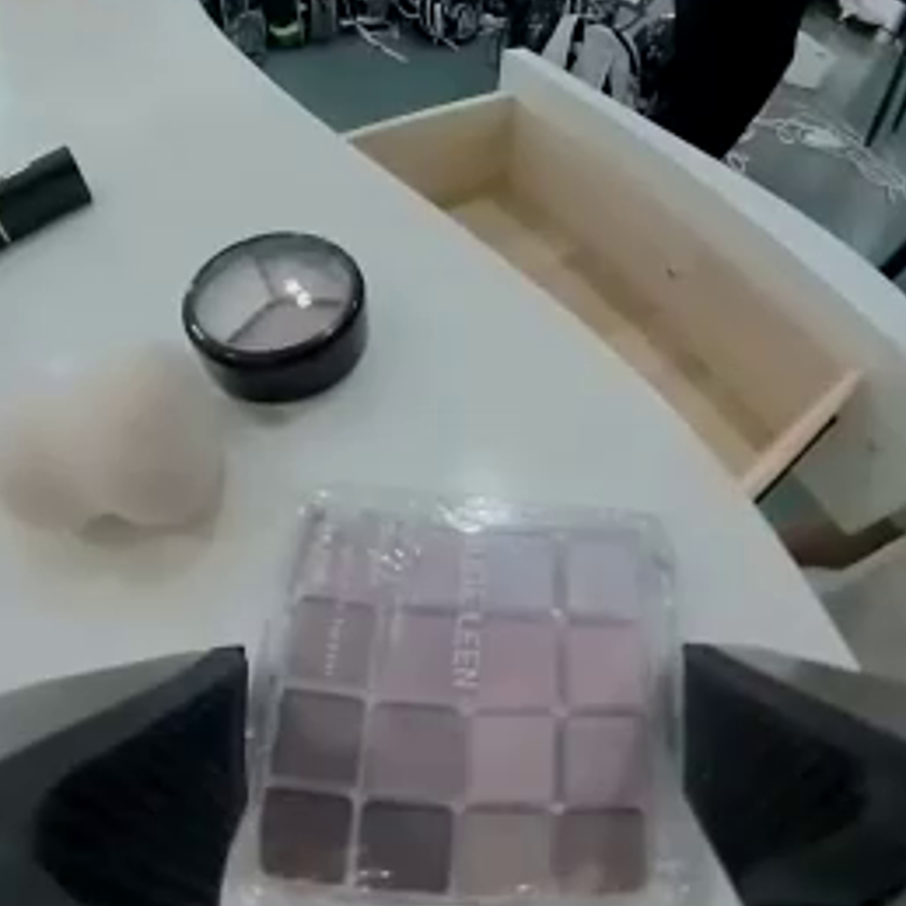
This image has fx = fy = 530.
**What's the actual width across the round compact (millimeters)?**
46

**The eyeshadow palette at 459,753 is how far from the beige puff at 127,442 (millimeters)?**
93

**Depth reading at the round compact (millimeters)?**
133

